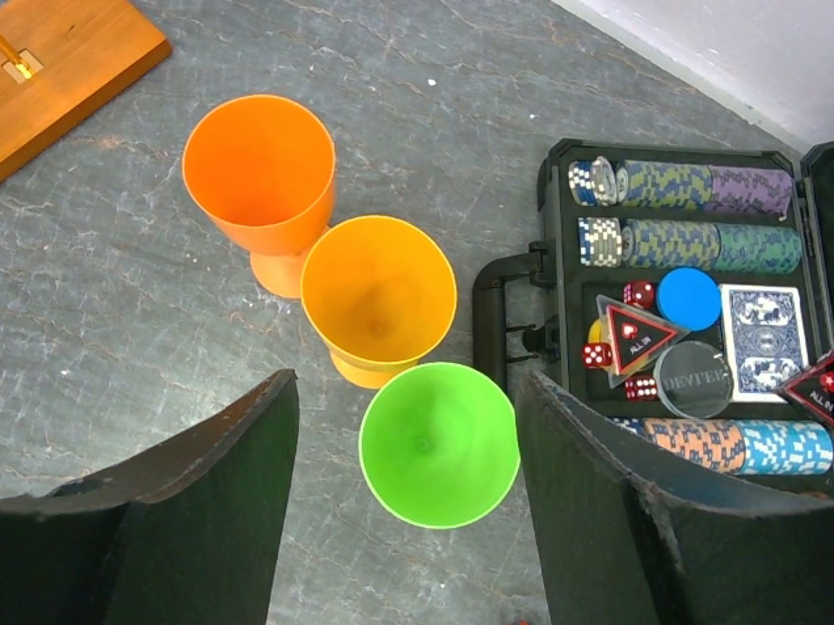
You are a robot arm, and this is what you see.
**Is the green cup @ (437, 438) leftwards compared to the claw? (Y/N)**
N

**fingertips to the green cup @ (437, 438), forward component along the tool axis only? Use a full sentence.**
In the pointing direction, the distance still to close between the jaws and the green cup @ (437, 438) is 8.1 centimetres.

